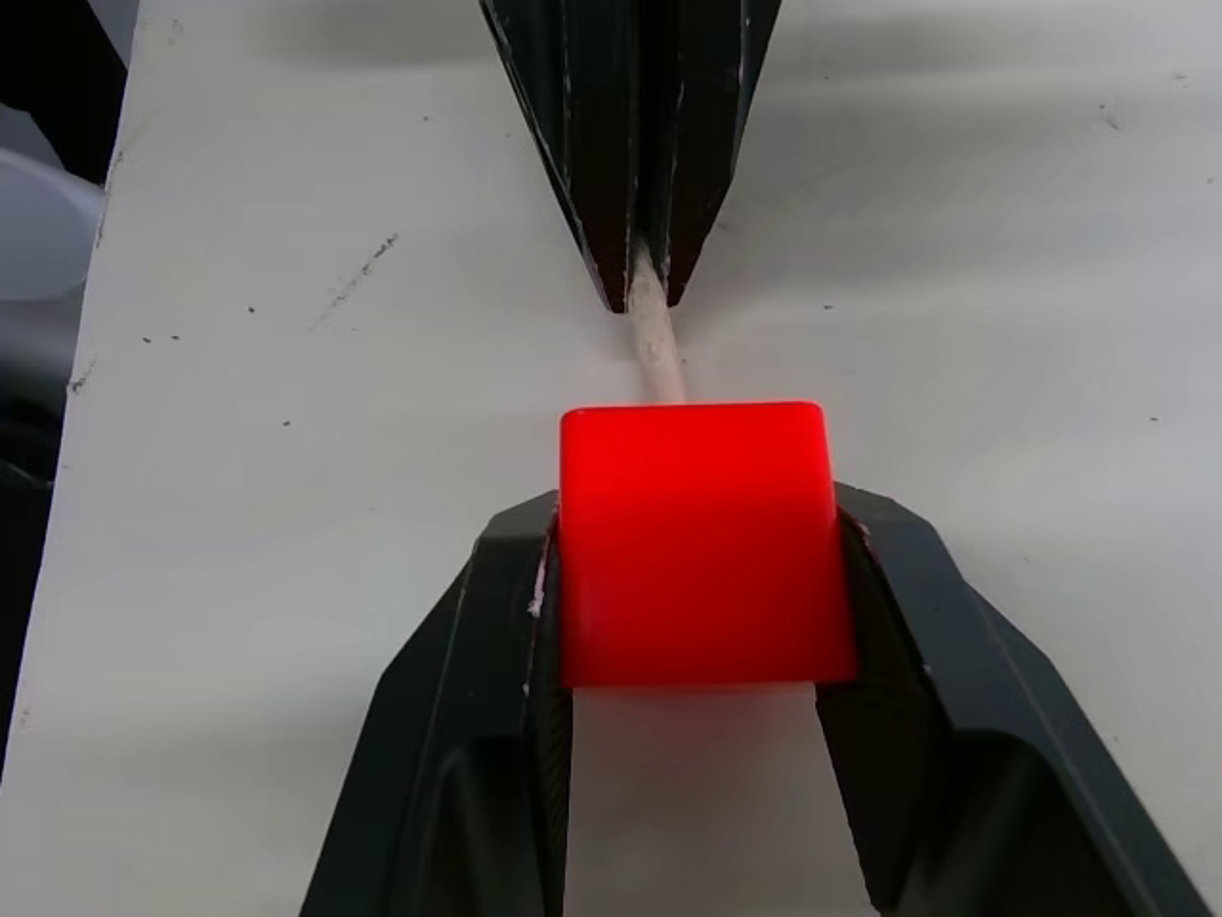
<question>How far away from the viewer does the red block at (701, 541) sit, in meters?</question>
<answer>Around 0.076 meters.</answer>
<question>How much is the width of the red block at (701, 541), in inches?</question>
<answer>Looks like 1.1 inches.</answer>
